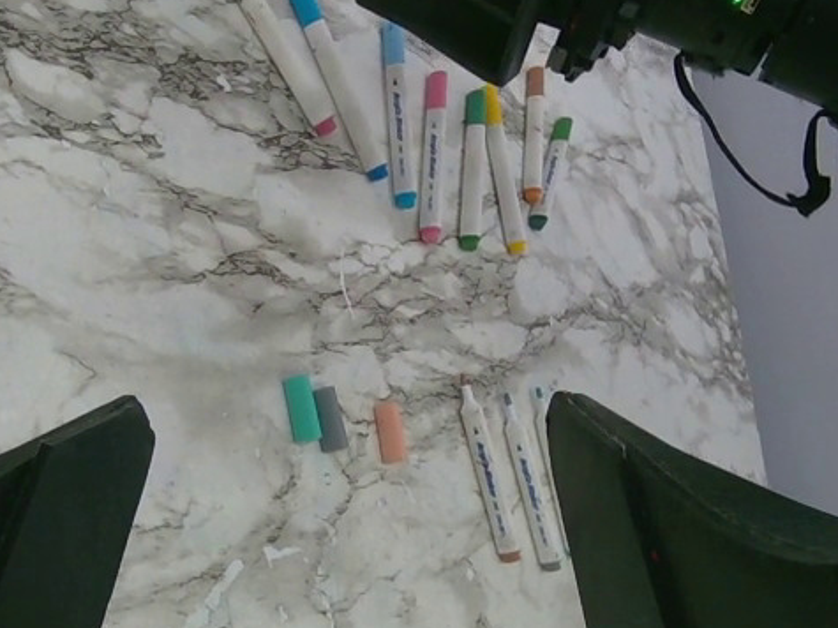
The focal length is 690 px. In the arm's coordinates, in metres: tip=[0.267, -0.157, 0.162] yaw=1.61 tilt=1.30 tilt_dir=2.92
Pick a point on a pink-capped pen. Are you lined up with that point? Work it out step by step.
Pink-capped pen: pixel (438, 80)
Going straight down, the gripper lands at: (85, 472)
Error right in the picture ≈ 0.189 m
Error up in the picture ≈ 0.263 m
Picture right, in the arm's axes = (cos(yaw), sin(yaw)) = (cos(1.61), sin(1.61)) = (-0.039, 0.999)
Picture up, in the arm's axes = (-sin(yaw), cos(yaw)) = (-0.999, -0.039)
Move = error right × picture right + error up × picture up = 0.189 × (-0.039, 0.999) + 0.263 × (-0.999, -0.039) = (-0.270, 0.179) m
Goal = tip + move = (0.267, -0.157) + (-0.270, 0.179) = (-0.003, 0.022) m
Distance to move = √((-0.270)² + 0.179²) = 0.324 m
Lined up (within 0.02 m)? 0.324 ≥ 0.02, so no
